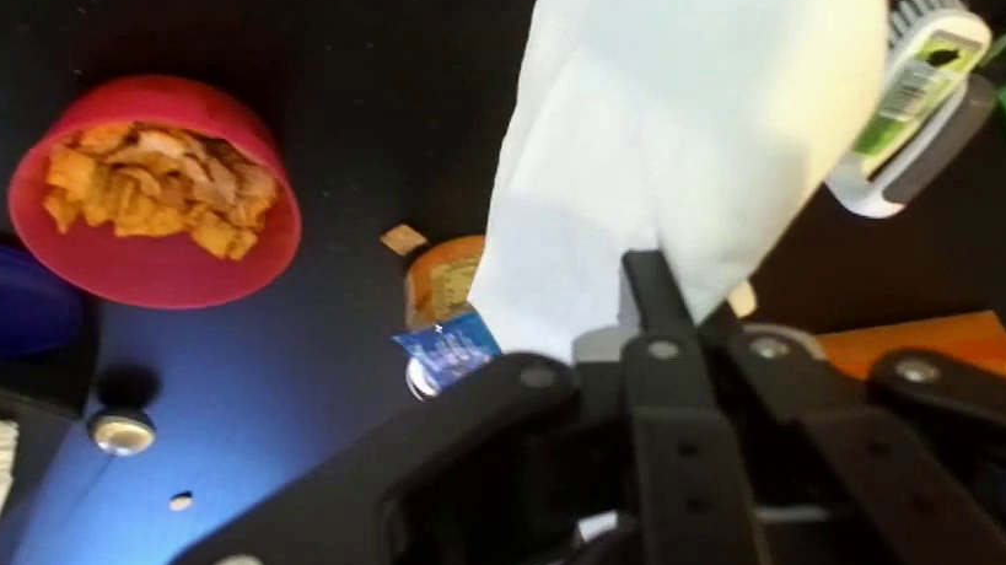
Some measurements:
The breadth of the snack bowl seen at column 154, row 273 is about 124 mm.
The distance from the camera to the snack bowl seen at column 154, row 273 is 441 mm.
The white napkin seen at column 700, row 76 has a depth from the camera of 158 mm.
